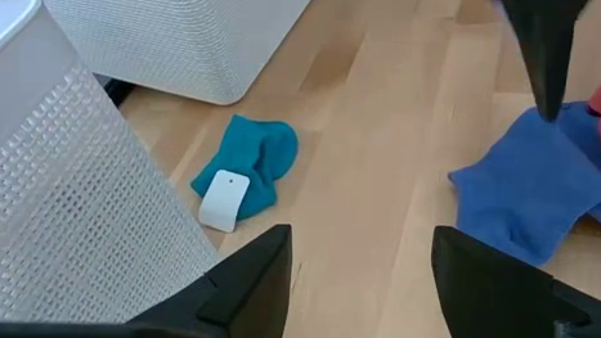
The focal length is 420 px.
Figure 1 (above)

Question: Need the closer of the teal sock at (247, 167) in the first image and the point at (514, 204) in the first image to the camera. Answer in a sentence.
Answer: The nearer to the camera, of the teal sock at (247, 167) in the first image and the point at (514, 204) in the first image, is the point at (514, 204) in the first image.

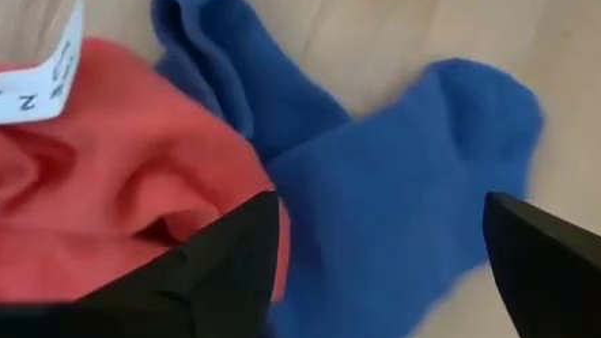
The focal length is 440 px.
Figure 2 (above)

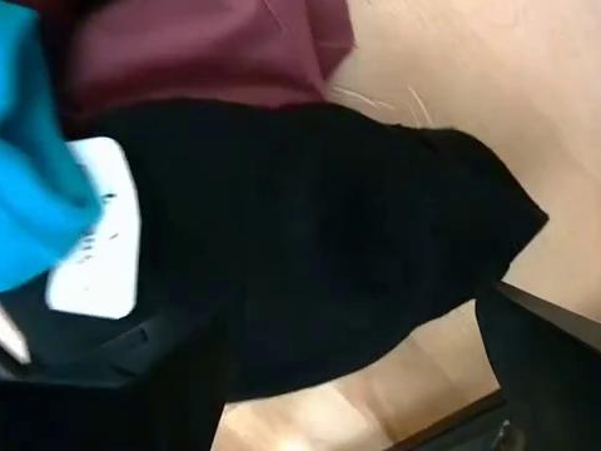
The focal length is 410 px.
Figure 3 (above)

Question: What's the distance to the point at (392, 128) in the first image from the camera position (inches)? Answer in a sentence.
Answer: From where the picture was taken, the point at (392, 128) in the first image is about 14.1 inches away.

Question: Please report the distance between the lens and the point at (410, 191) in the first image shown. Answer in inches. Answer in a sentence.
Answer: The distance from the camera to the point at (410, 191) in the first image shown is 12.3 inches.

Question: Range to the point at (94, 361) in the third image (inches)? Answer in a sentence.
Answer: The point at (94, 361) in the third image is at a depth of 2.5 inches.

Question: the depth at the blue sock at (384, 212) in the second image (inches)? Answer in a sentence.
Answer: The camera sees the blue sock at (384, 212) in the second image at a depth of 6.8 inches.

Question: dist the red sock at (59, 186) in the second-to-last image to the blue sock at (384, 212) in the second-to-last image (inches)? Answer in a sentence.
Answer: A straight line from the red sock at (59, 186) in the second-to-last image to the blue sock at (384, 212) in the second-to-last image would be 4.4 inches long.

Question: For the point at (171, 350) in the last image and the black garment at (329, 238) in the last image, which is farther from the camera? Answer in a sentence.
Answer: Of the two, the point at (171, 350) in the last image and the black garment at (329, 238) in the last image, the farther is the black garment at (329, 238) in the last image.

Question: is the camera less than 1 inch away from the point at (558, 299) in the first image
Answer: No

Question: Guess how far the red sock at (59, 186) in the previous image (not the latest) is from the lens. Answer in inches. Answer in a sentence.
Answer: The red sock at (59, 186) in the previous image (not the latest) lies at roughly 5.7 inches from the camera.

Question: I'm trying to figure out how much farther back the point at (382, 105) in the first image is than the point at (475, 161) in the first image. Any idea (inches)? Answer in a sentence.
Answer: Compared with the point at (475, 161) in the first image, the point at (382, 105) in the first image is farther from the lens by 2.6 inches.

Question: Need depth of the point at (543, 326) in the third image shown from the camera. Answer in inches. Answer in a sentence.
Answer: The point at (543, 326) in the third image shown appears at a camera distance of 3.0 inches.

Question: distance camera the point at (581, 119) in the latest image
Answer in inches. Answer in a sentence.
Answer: From the lens, the point at (581, 119) in the latest image is about 5.6 inches away.

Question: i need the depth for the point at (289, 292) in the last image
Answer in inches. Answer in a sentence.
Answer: The estimated depth of the point at (289, 292) in the last image from the camera is 5.4 inches.

